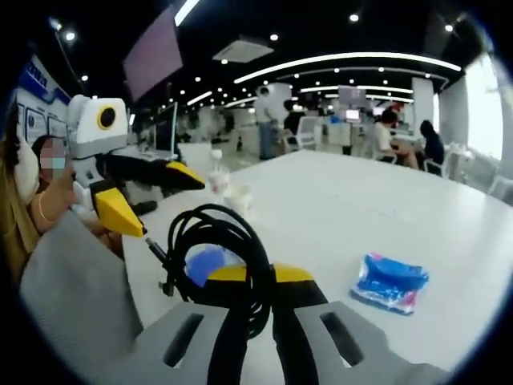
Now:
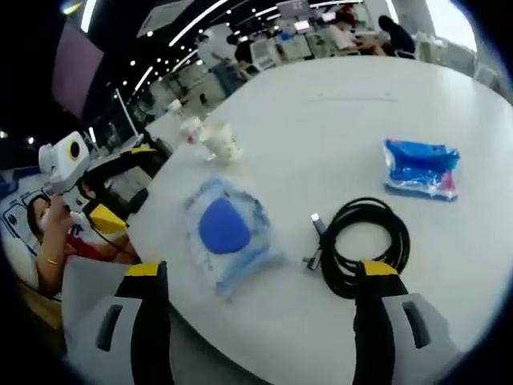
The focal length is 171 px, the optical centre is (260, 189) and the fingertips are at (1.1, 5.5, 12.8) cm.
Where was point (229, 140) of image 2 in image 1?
[246, 206]
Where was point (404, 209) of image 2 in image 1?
[359, 313]
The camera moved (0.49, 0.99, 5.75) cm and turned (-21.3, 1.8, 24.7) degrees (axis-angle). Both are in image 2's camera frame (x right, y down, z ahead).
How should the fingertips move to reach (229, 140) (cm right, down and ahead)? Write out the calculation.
In image 1: (246, 206)
Lens distortion: too large to triangulate
Depth by eye ≈ 33.5 cm
Right of the camera ≈ -6.2 cm
Down from the camera ≈ -9.9 cm
From the fingertips = (right, down, depth) − fingertips = (-6.2, -9.9, 33.5) − (1.1, 5.5, 12.8) = (-7.3, -15.4, 20.7) cm
Would closing now pinch that exact spot? no
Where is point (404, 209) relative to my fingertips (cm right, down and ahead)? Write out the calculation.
In image 1: (359, 313)
Lens distortion: too large to triangulate
Depth by eye ≈ 15.5 cm
Right of the camera ≈ 18.1 cm
Down from the camera ≈ 2.6 cm
From the fingertips = (right, down, depth) − fingertips = (18.1, 2.6, 15.5) − (1.1, 5.5, 12.8) = (17.0, -2.9, 2.7) cm
Would closing now pinch that exact spot? no
